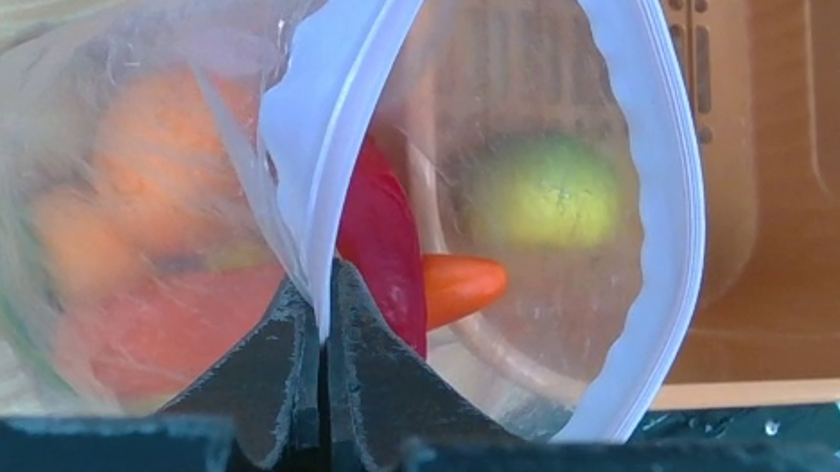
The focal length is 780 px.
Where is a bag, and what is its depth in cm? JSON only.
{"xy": [393, 22], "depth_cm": 11.6}
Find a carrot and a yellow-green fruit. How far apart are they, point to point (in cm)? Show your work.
Carrot: pixel (462, 279), depth ≈ 20.0 cm
Yellow-green fruit: pixel (542, 201), depth ≈ 19.2 cm
Offset across the image ≈ 2.7 cm
Depth offset = 20.0 - 19.2 = 0.8 cm
Total distance = √(offset across the image² + depth offset²) = √(2.7² + 0.8²) = 2.8 cm
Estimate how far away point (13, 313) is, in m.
0.364
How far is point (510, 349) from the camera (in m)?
0.194
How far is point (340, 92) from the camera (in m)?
0.113
